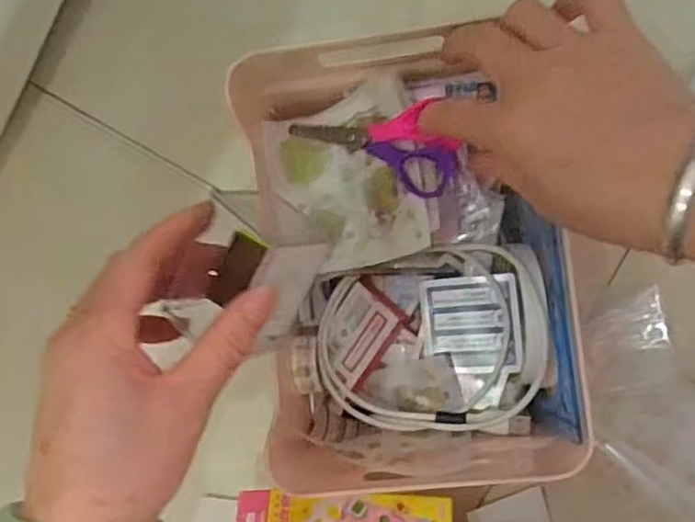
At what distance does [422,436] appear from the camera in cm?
40.4

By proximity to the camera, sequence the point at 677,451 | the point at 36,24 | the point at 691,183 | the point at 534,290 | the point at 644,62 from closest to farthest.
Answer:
1. the point at 691,183
2. the point at 644,62
3. the point at 534,290
4. the point at 677,451
5. the point at 36,24

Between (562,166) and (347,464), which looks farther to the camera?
(347,464)

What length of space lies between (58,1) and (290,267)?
294mm

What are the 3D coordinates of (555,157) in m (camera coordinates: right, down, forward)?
(0.084, -0.042, 0.268)

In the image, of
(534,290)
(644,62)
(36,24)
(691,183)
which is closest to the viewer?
(691,183)

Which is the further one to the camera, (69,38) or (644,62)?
(69,38)

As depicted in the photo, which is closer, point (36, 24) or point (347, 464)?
point (347, 464)

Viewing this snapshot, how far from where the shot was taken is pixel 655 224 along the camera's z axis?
25.5 cm

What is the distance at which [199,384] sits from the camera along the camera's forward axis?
0.262 m

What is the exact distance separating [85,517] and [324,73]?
264 mm

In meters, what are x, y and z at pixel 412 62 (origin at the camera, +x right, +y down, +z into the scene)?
(0.036, -0.110, 0.368)

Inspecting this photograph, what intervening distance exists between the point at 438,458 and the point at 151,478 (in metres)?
0.176

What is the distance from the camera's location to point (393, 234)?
0.384 meters

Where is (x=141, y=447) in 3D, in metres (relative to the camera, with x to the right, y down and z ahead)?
(-0.077, 0.070, 0.249)

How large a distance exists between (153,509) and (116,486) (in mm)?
17

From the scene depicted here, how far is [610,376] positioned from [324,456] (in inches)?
7.27

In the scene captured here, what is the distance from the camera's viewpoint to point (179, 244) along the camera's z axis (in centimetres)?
29.1

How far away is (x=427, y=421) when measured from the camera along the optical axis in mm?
398

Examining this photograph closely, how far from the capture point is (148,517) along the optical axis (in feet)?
0.817

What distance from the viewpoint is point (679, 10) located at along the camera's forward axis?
0.438m

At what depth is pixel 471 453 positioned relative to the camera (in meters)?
0.372

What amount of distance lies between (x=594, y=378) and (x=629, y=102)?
0.690 feet
